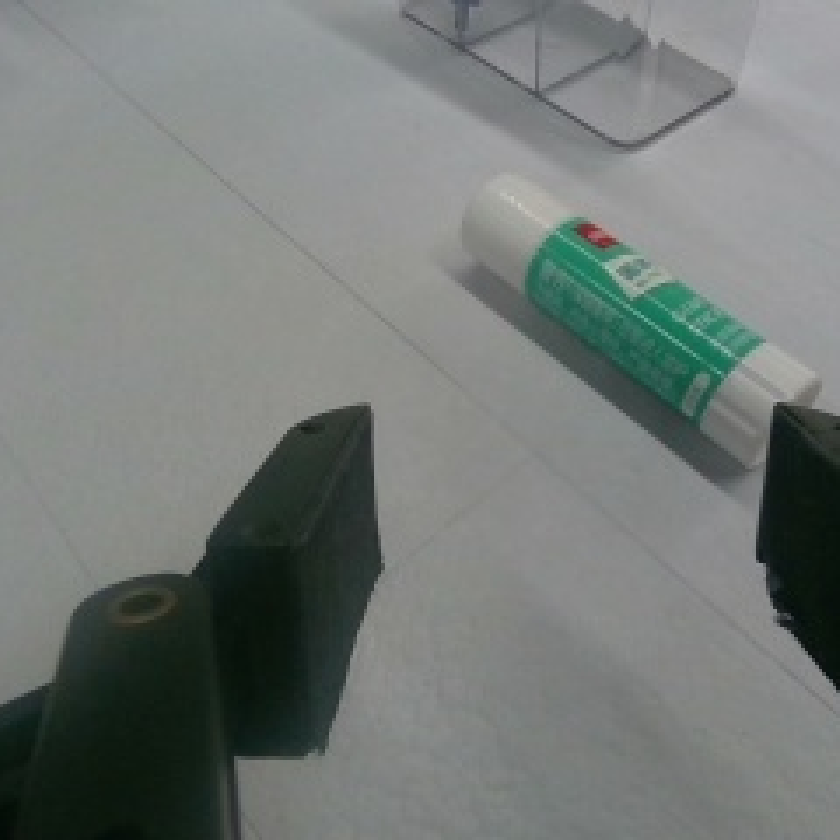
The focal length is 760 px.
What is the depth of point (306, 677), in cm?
7.2
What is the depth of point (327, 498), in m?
0.079
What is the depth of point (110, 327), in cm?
20.5
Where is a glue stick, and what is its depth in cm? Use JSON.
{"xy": [691, 355], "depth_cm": 16.8}
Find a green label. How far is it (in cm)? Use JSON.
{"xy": [624, 306], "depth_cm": 17.6}
